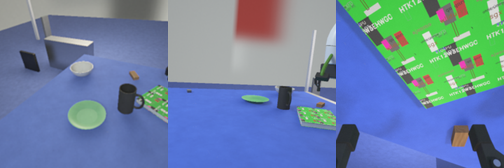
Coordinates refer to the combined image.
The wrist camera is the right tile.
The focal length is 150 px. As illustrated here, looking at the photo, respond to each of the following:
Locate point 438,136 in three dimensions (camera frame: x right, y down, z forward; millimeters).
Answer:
(46, 131, 381)

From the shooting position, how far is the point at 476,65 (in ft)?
0.686

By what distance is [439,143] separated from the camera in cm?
40.6

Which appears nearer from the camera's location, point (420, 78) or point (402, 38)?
point (402, 38)

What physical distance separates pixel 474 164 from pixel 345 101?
44.0cm

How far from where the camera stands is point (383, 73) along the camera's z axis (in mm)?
246

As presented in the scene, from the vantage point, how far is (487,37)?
181 millimetres

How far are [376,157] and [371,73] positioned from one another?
2344mm

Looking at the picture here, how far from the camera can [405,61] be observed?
206mm

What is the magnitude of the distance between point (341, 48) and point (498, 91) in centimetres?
26.0

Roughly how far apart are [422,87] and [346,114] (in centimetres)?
19.4

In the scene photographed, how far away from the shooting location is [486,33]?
178 mm

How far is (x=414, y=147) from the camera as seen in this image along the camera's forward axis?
1.388ft

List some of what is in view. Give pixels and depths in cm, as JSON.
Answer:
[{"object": "book", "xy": [446, 41], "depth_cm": 18.5}, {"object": "block", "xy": [459, 135], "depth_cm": 33.9}]

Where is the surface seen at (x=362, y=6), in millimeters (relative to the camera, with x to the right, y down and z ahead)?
(-60, -81, 159)

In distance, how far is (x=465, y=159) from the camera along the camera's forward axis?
0.474 meters
